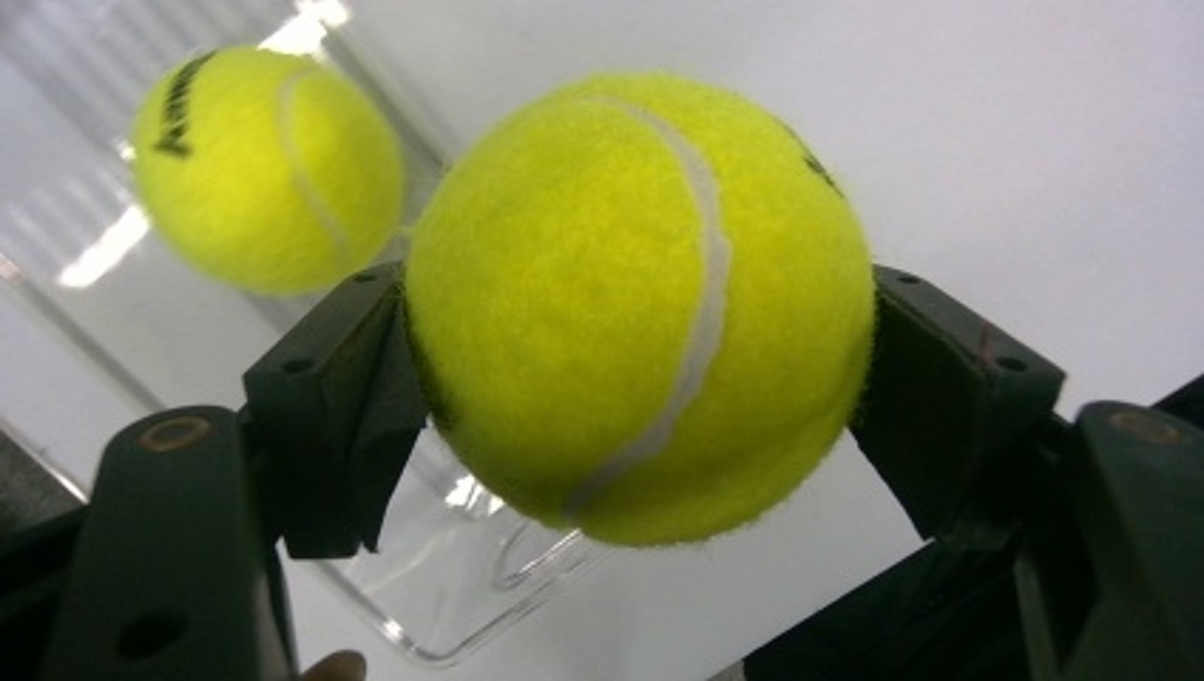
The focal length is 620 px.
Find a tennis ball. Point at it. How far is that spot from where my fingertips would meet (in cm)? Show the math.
Where the fingertips would meet: at (629, 314), depth ≈ 10.8 cm
Tennis ball: at (637, 282), depth ≈ 7.1 cm
Forward = object depth - fingertip depth = 7.1 - 10.8 = -3.7 cm
Right of the fingertips ≈ -0.1 cm
Down from the fingertips ≈ -0.2 cm
Straight-line distance = √(forward² + right² + down²) = √((-3.7)² + (-0.1)² + (-0.2)²) = 3.7 cm
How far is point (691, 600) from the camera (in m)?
0.26
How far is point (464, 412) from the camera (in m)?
0.08
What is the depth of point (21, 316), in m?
0.21
